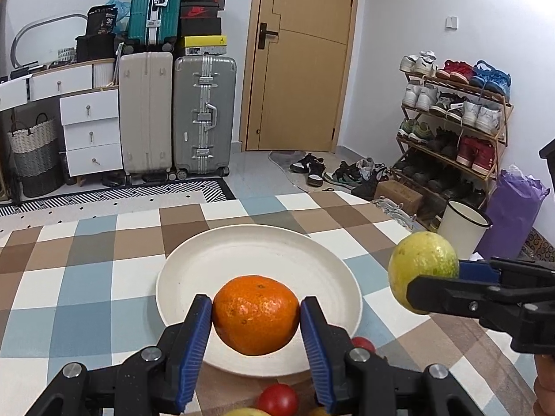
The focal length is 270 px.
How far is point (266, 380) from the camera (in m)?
0.239
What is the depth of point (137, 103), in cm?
149.6
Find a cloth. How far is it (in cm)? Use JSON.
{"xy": [42, 308], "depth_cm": 26.1}
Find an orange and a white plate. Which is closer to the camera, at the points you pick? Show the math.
Orange: pixel (256, 315), depth ~ 10.8 cm
White plate: pixel (219, 255), depth ~ 37.9 cm
Compare the depths: 10.8 < 37.9
Closer to the camera: orange
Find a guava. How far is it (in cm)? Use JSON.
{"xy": [422, 266], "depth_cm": 14.4}
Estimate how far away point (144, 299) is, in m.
0.309
